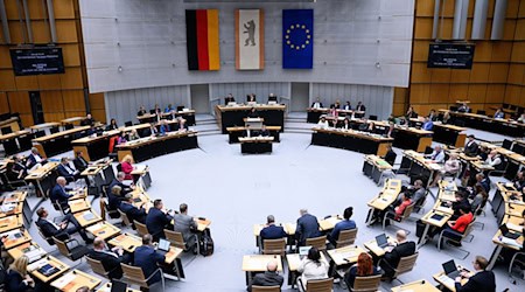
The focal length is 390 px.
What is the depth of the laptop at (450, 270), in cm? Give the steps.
Opposite edges: (446, 261), (454, 278)
Real size ≈ 32.6 cm
Apparent size = √((454 − 446)² + (278 − 261)²) = 19 px
Distance from the camera = focal length × real size ÷ apparent size = 390 × 32.6 ÷ 19 = 669.2 cm
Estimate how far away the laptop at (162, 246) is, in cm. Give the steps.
Opposite edges: (166, 240), (160, 252)
Real size ≈ 26.5 cm
Apparent size = √((166 − 160)² + (252 − 240)²) = 13 px
Distance from the camera = focal length × real size ÷ apparent size = 390 × 26.5 ÷ 13 = 795.0 cm
